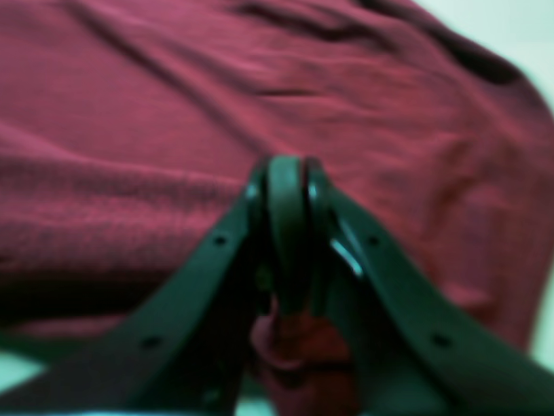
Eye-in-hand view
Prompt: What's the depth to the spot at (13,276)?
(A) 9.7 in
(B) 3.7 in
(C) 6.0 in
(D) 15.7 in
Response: C

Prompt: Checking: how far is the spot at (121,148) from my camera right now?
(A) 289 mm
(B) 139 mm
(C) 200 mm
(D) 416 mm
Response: C

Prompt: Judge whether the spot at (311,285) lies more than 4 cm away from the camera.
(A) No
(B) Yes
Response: B

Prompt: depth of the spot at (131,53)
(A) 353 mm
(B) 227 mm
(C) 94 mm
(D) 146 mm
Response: B

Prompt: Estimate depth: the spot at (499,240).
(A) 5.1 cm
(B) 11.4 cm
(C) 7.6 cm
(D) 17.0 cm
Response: D

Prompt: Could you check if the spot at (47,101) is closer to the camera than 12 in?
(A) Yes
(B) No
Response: A

